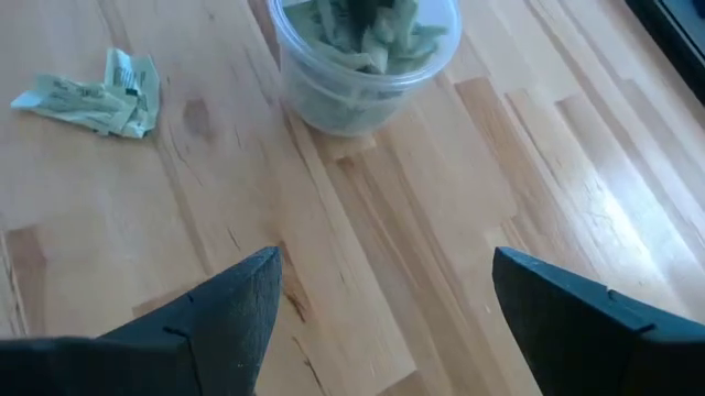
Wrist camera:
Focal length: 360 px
Does the TCP fall short of the pale green sachet seen at (96, 106) after 10 inches along its heading? True or false?
false
What two moves in the plane normal to the approach direction would put the TCP in line with the pale green sachet seen at (96, 106), in inches? Roughly is fine. Say it as you would aloud.
left: seven inches and up: one inch
